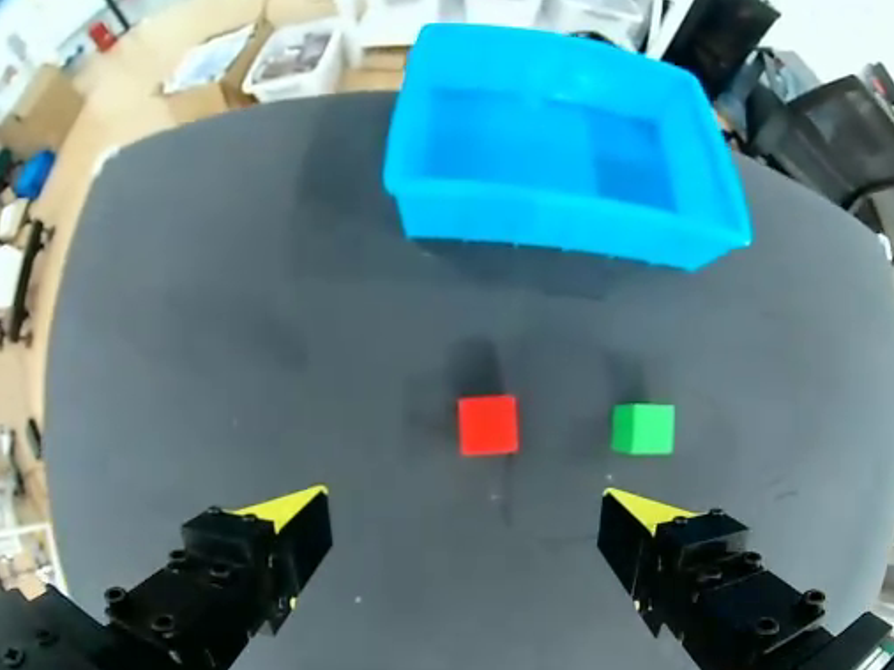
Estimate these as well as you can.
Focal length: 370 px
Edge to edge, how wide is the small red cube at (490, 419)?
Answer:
3.0 centimetres
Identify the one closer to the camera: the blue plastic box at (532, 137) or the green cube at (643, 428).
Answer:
the green cube
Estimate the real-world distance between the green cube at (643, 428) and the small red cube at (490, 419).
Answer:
9.4 centimetres
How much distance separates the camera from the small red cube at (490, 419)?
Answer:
19.8 centimetres
